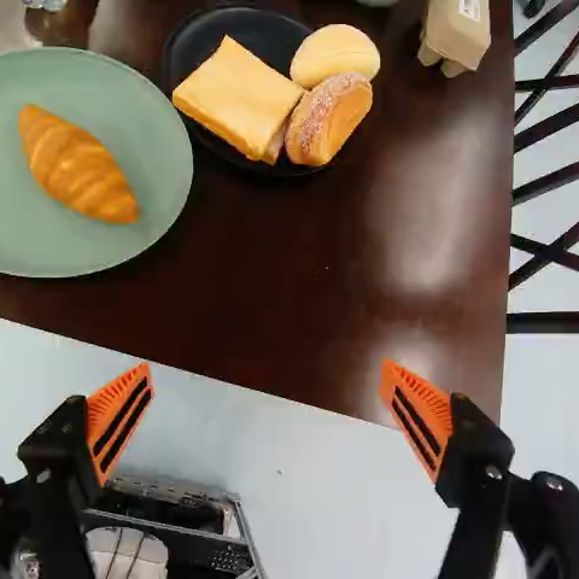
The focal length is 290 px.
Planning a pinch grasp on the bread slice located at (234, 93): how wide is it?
It's about 0.108 m across.

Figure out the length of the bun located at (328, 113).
Looks like 0.124 m.

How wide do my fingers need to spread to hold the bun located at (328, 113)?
Best guess: 0.066 m.

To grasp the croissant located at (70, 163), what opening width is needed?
roughly 0.066 m

